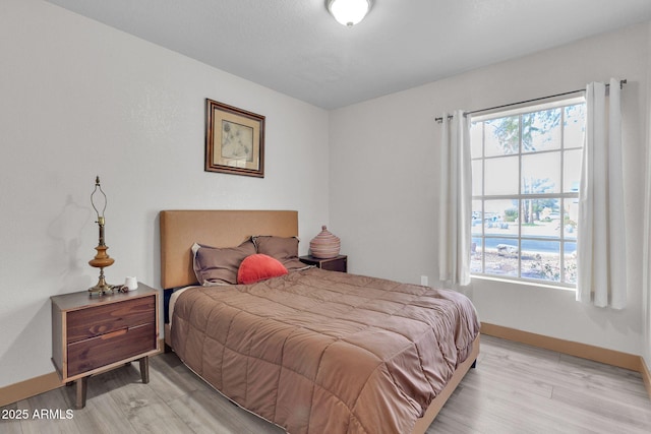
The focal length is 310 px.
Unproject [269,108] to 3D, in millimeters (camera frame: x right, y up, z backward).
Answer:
(-656, 1264, -3551)

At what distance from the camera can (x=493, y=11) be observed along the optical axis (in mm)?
2168

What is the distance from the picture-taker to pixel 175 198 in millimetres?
2760

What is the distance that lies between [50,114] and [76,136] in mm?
189

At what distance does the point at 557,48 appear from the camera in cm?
264

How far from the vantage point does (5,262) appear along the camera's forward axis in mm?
1933

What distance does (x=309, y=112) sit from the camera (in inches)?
161

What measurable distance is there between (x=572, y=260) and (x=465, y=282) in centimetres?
89

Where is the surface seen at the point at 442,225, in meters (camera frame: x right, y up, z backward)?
(1.21, -0.08, -3.15)

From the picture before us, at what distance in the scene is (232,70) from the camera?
3.09m

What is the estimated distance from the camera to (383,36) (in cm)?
247

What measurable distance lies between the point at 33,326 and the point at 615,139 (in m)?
4.32

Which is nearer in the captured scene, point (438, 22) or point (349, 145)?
point (438, 22)

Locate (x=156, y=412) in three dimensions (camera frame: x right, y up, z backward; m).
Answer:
(-1.01, -1.17, -1.83)

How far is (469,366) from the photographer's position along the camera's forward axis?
2223 millimetres

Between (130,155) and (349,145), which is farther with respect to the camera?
(349,145)

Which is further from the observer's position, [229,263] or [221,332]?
[229,263]

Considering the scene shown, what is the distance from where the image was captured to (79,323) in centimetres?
183

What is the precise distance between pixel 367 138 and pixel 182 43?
226cm

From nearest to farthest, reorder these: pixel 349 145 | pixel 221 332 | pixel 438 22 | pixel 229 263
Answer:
pixel 221 332 < pixel 438 22 < pixel 229 263 < pixel 349 145

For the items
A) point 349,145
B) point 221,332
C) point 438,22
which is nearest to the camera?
point 221,332

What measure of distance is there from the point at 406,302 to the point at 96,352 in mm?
1998

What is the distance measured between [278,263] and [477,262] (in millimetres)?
2047
